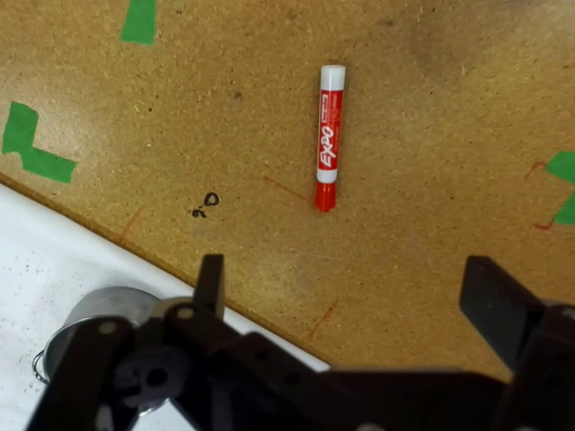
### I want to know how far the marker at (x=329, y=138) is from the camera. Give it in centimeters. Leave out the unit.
35.7

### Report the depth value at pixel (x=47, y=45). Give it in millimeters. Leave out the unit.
318

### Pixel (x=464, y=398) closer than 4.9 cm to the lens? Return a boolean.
false

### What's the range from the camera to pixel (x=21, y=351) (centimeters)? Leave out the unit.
42.8

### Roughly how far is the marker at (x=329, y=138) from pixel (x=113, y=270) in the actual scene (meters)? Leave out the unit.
0.225

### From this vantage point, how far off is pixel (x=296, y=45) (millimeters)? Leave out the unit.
340

